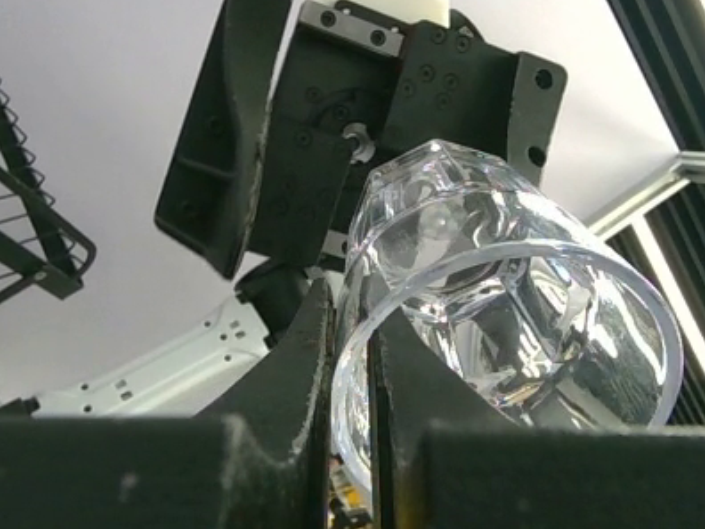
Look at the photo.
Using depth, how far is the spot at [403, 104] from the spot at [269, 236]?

approx. 70 mm

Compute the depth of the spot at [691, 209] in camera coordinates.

approx. 3562 mm

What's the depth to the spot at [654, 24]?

approx. 2674 mm

